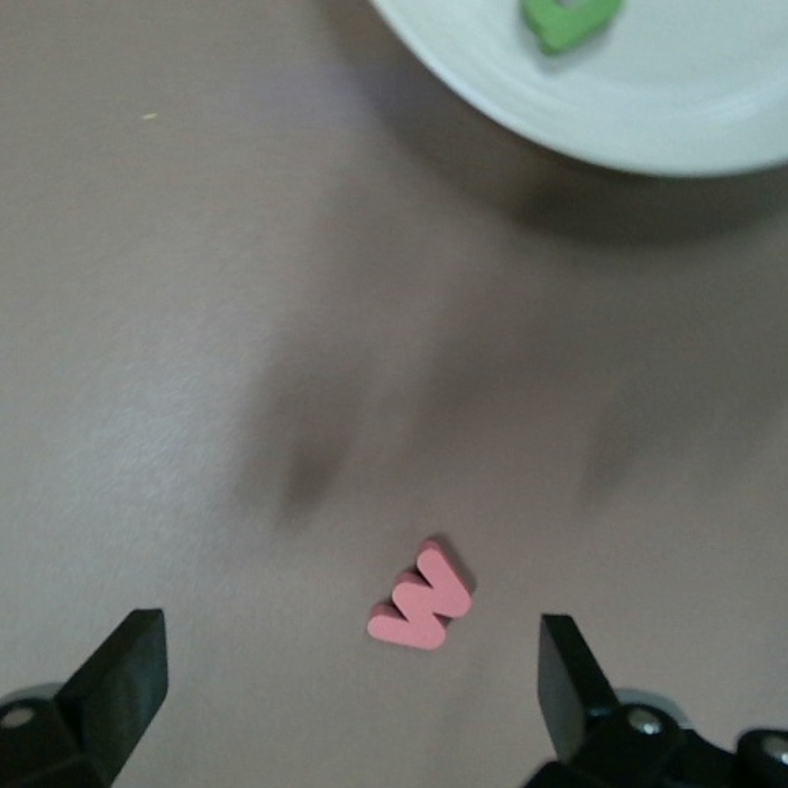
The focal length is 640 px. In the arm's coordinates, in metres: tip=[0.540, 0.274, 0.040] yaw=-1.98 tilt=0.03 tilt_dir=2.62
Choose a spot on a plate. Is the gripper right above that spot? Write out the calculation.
Plate: at (693, 86)
Spot straight below the gripper: (366, 556)
Offset right in the image ≈ 0.098 m
Offset up in the image ≈ 0.143 m
Image right, in the arm's axes = (cos(yaw), sin(yaw)) = (cos(-1.98), sin(-1.98)) = (-0.398, -0.917)
Image up, in the arm's axes = (-sin(yaw), cos(yaw)) = (0.917, -0.398)
Move = offset right × image right + offset up × image up = 0.098 × (-0.398, -0.917) + 0.143 × (0.917, -0.398) = (0.092, -0.147) m
New position = tip + move = (0.540, 0.274) + (0.092, -0.147) = (0.632, 0.127) m
Distance to move = √(0.092² + (-0.147)²) = 0.173 m
Lined up (within 0.02 m)? 0.173 ≥ 0.02, so no
